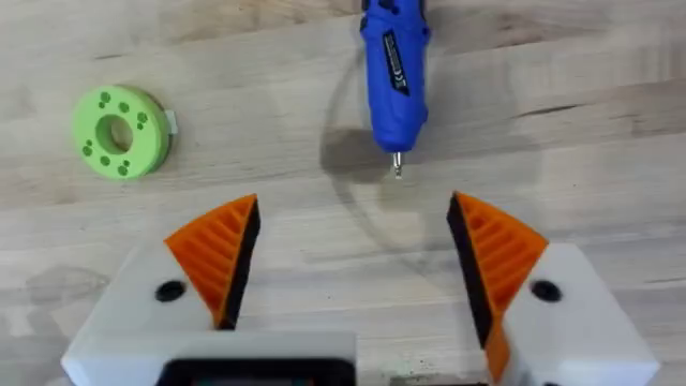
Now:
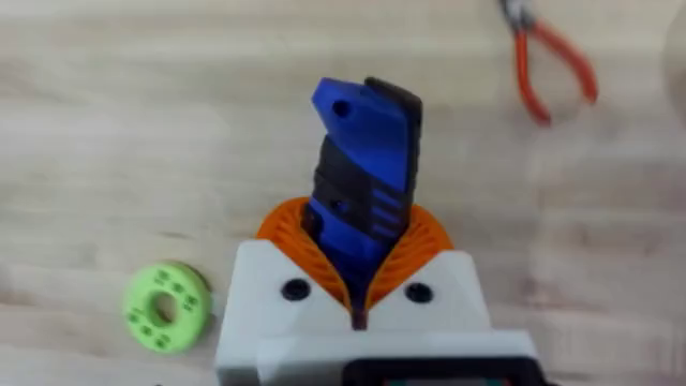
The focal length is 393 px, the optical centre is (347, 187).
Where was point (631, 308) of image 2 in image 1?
[616, 22]
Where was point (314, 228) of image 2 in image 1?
moved
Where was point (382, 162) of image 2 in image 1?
out of view
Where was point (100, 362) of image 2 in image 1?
[75, 210]
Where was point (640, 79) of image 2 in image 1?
out of view
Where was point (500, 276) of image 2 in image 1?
[470, 18]
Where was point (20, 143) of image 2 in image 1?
out of view
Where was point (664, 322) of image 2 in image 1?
[650, 30]
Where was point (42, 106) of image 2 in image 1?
out of view
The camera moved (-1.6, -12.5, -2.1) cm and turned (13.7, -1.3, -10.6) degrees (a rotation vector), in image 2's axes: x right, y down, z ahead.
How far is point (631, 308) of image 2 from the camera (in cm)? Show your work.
Same point in image 1: (616, 22)
Lens distortion: small
With the camera's turn undone = (616, 22) rotated by (-13.7, 1.3, 10.6) degrees = (631, 172)
Parallax in y = 172 − 308 = -136 px
Pixels from centre = 172 − 187 = -15 px
Depth = (focal length × move down − pixels from centre × move ahead) / parallax = (393 × (-12.5) − (-15) × (-2.1)) / (-136) = (-4912.5 − 31.5) / (-136) = -4944 / (-136) = 36.4 cm
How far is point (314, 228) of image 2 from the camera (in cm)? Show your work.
Same point in image 1: it moved, so can't triangulate
Estimated depth ≈ 16.6 cm
